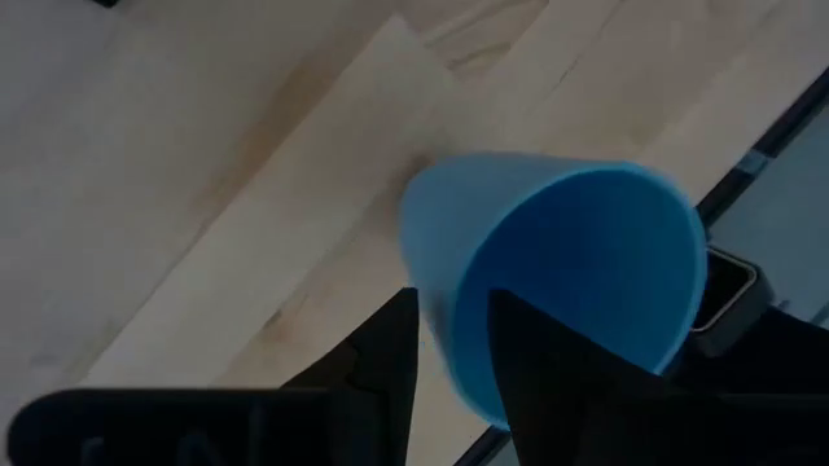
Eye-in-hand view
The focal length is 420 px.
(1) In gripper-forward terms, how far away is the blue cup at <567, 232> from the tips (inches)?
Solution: ~2.2 in
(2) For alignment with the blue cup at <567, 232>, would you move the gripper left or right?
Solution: right
